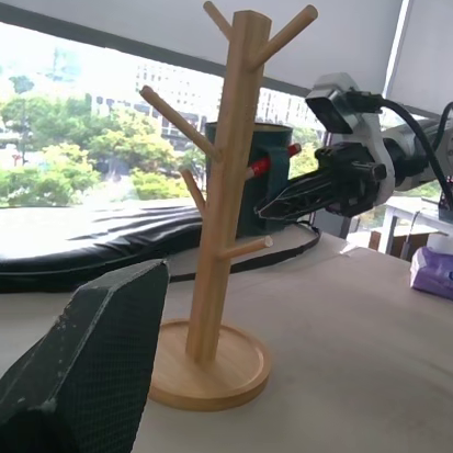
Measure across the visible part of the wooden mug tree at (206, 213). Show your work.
Physical size ≈ 27.2 cm
Opposite edges: (181, 407), (233, 15)
Size in the image = √((233 - 181)² + (407 - 15)²) = 395 px
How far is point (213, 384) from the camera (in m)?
0.333
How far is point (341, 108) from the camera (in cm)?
36.0
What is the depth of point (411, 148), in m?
0.396
